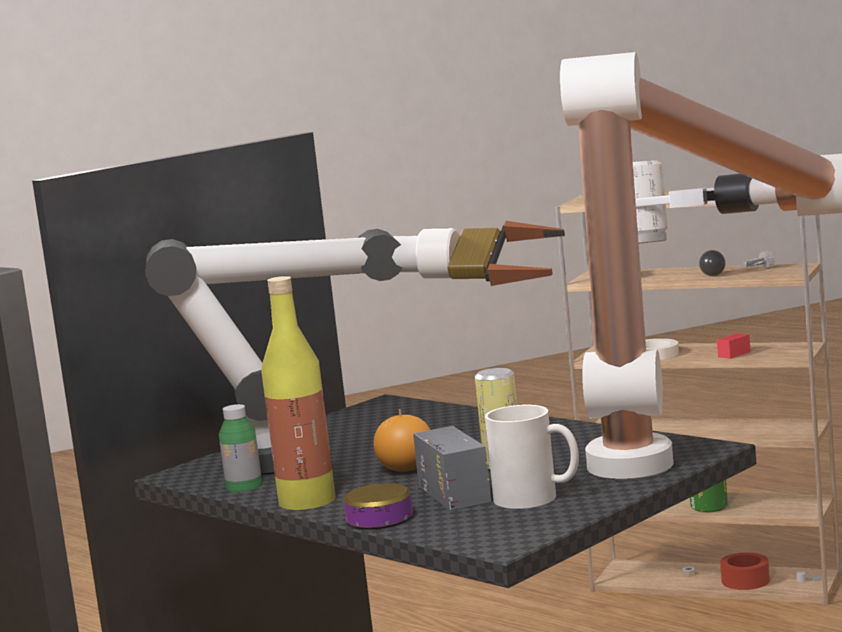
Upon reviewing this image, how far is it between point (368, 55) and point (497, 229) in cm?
336.0

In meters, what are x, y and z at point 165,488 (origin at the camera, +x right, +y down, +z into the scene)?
(-0.363, 0.244, 2.252)

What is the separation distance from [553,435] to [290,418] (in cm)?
43.8

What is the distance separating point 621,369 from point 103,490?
843 millimetres

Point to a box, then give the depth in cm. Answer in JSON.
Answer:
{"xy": [452, 468], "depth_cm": 200.0}

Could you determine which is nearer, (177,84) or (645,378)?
(645,378)

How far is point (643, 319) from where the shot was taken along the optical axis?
2.059m

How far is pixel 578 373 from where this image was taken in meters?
5.719

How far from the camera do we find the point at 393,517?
77.40 inches

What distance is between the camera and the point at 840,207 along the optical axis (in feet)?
7.549

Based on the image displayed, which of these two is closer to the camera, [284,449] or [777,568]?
[284,449]

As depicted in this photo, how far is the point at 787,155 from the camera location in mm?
2220

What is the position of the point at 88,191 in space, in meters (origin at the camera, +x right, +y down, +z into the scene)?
(-0.493, -0.184, 2.352)

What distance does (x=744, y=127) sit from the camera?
217.3 centimetres

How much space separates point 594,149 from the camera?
202.4 cm

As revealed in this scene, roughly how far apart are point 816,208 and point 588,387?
50.6 centimetres

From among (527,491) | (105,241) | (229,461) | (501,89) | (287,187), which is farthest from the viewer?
(501,89)

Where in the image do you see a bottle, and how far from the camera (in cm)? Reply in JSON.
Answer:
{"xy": [295, 409], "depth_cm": 205.4}

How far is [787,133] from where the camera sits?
6.297 m
